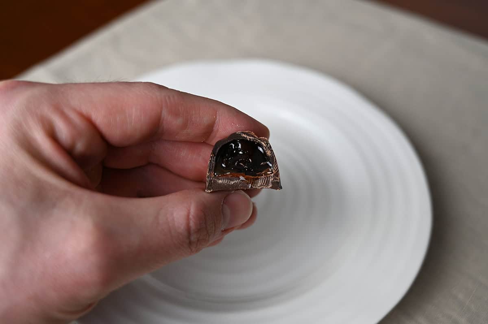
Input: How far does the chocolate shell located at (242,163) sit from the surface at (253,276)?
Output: around 5.3cm
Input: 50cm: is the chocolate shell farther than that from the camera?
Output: no
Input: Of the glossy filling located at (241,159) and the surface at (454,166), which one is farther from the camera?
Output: the surface at (454,166)
